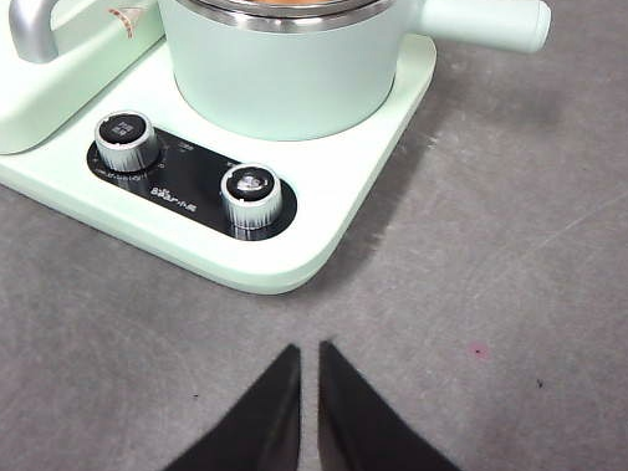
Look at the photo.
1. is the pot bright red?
no, the pot is a pale mint green.
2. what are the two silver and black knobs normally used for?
adjusting the appliance's settings
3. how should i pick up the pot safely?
hold it by its long side handle and keep it level so nothing spills.
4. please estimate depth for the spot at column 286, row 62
30.5 centimeters
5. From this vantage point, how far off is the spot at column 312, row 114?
33.8 centimeters
